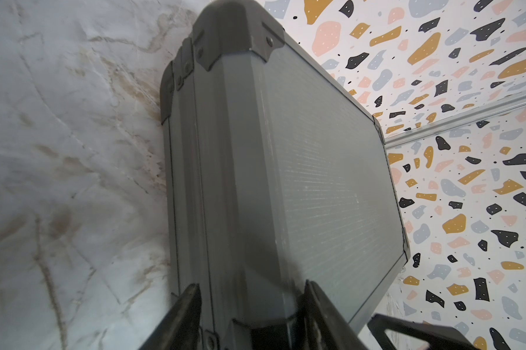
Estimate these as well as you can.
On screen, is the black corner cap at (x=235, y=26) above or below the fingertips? Above
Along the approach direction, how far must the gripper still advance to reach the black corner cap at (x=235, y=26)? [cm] About 6.2 cm
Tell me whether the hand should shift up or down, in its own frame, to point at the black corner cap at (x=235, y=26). Up
